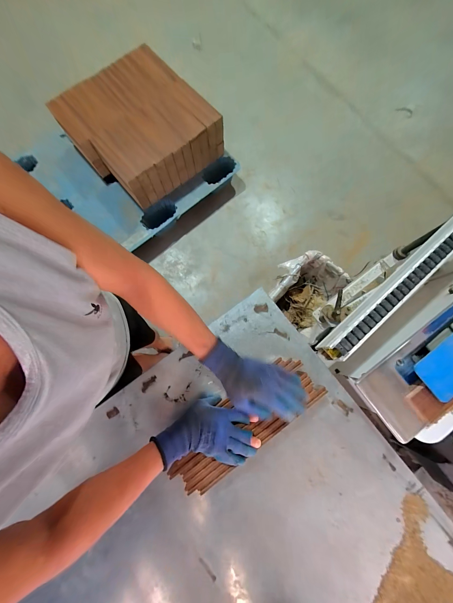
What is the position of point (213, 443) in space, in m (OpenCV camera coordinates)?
(-0.026, 0.279, 0.466)

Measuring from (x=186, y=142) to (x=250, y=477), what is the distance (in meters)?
1.368

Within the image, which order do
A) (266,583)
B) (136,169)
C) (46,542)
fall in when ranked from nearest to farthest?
(46,542), (266,583), (136,169)

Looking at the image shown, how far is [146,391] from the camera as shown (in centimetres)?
58.1

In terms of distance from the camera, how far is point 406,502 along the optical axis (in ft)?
1.747

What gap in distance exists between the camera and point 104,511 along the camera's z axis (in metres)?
0.347

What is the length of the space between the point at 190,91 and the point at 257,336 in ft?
4.023

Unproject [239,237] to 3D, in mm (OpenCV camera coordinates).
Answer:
(85, -405, 1488)

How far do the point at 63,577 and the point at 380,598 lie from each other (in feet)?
2.202

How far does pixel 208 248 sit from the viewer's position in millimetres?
1498

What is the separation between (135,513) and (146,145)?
4.673 ft

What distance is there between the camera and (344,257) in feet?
4.833

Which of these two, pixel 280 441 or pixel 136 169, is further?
pixel 136 169

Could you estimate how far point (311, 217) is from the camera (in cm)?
153.2

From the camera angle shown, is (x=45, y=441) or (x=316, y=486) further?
(x=316, y=486)

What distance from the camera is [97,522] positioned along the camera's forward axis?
335 millimetres

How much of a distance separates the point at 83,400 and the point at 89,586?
20.03 inches

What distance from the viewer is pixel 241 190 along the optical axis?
1490 millimetres

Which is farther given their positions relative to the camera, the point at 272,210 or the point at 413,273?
the point at 272,210

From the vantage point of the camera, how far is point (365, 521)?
520 mm

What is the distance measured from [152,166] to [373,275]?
1.123 m

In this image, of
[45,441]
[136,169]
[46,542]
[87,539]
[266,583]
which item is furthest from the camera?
[136,169]

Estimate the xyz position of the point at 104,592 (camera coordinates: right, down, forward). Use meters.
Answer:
(-0.256, 0.612, 0.499)
